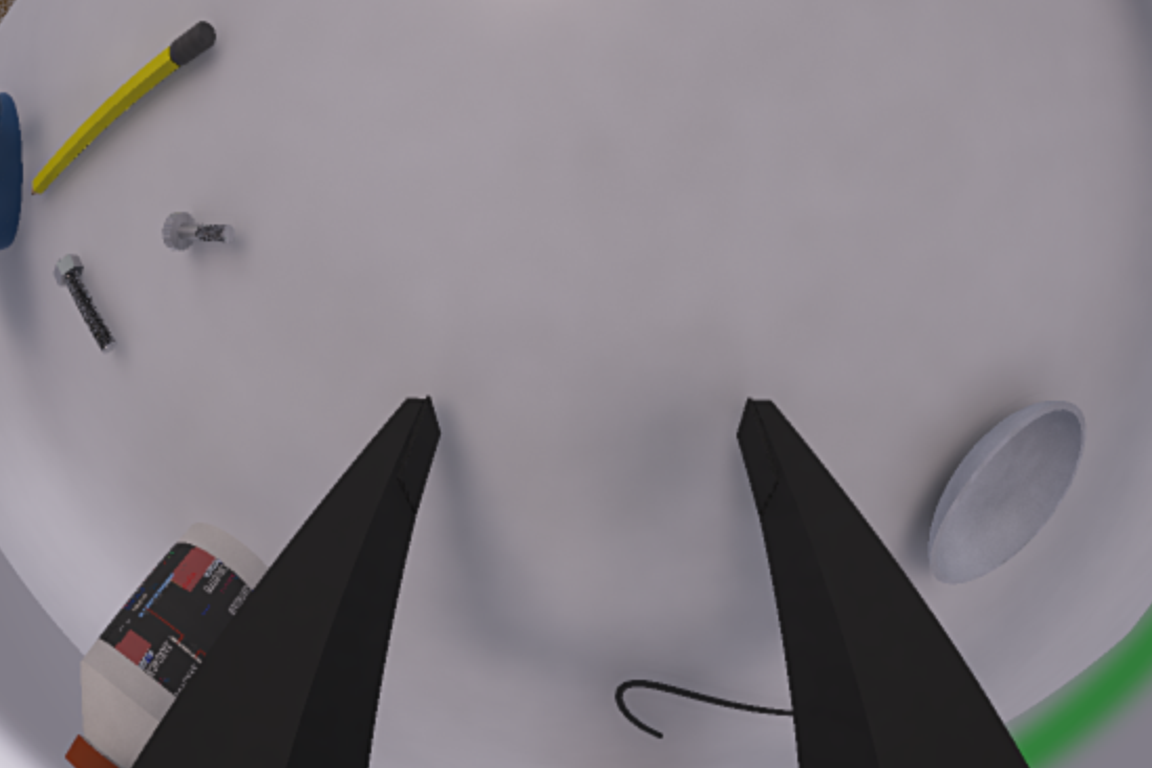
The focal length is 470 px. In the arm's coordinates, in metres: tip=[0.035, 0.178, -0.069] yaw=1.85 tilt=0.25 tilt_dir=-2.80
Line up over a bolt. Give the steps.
Bolt: at (183, 231)
Spot straight below the gripper: (589, 403)
Error right in the picture ≈ -0.119 m
Error up in the picture ≈ 0.054 m
Picture right, in the arm's axes = (cos(yaw), sin(yaw)) = (cos(1.85), sin(1.85)) = (-0.276, 0.961)
Picture up, in the arm's axes = (-sin(yaw), cos(yaw)) = (-0.961, -0.276)
Move = error right × picture right + error up × picture up = -0.119 × (-0.276, 0.961) + 0.054 × (-0.961, -0.276) = (-0.019, -0.129) m
Goal = tip + move = (0.035, 0.178) + (-0.019, -0.129) = (0.016, 0.049) m
Distance to move = √((-0.019)² + (-0.129)²) = 0.130 m
Lined up before the move (within 0.02 m)? 0.130 ≥ 0.02, so no
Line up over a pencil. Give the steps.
Pencil: at (124, 97)
Spot straight below the gripper: (589, 403)
Error right in the picture ≈ -0.147 m
Error up in the picture ≈ 0.101 m
Picture right, in the arm's axes = (cos(yaw), sin(yaw)) = (cos(1.85), sin(1.85)) = (-0.276, 0.961)
Picture up, in the arm's axes = (-sin(yaw), cos(yaw)) = (-0.961, -0.276)
Move = error right × picture right + error up × picture up = -0.147 × (-0.276, 0.961) + 0.101 × (-0.961, -0.276) = (-0.056, -0.169) m
Goal = tip + move = (0.035, 0.178) + (-0.056, -0.169) = (-0.021, 0.009) m
Distance to move = √((-0.056)² + (-0.169)²) = 0.178 m
Lined up before the move (within 0.02 m)? 0.178 ≥ 0.02, so no
